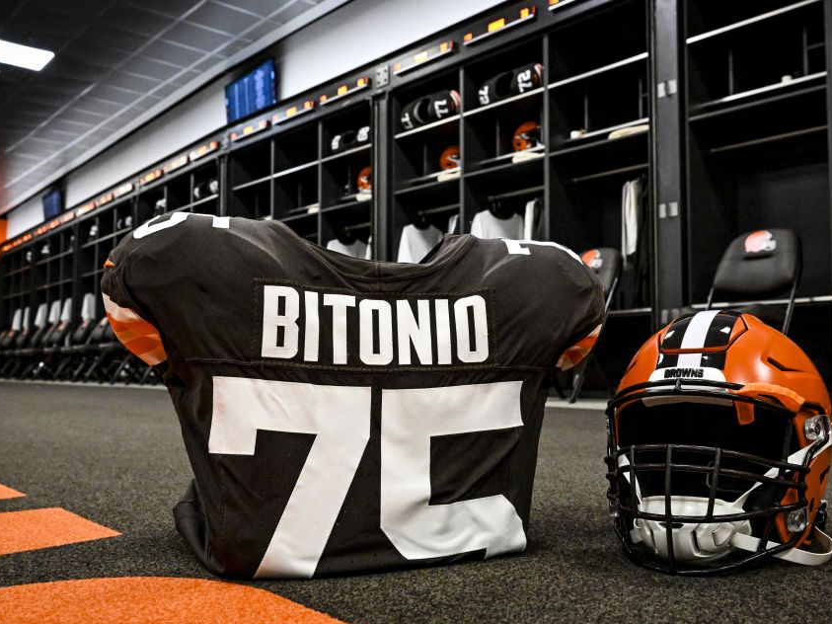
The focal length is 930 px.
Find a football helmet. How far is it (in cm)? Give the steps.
Location: (720, 448)
Edges: (720, 311), (720, 570)
Span in the image = 570 − 311 = 259 px
Actual span ≈ 30.8 cm
Depth = focal length × actual span ÷ span in the image = 930 × 30.8 ÷ 259 = 110.6 cm
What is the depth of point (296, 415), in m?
1.108
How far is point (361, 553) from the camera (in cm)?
112.8
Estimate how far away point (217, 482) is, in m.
1.092
